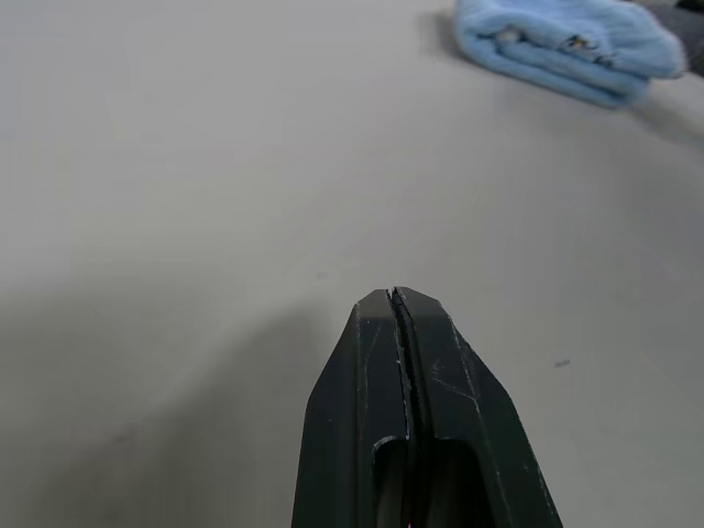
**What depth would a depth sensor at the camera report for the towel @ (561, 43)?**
About 306 millimetres from the camera.

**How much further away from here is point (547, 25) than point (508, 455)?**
243 millimetres behind.

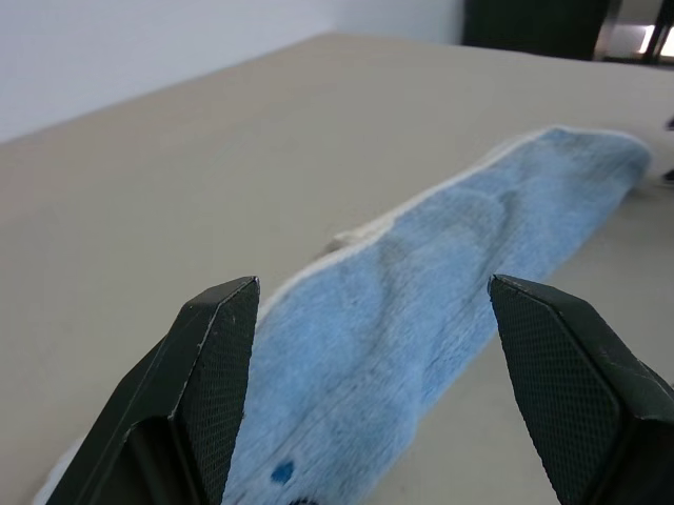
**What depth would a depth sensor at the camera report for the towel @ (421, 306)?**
About 205 millimetres from the camera.

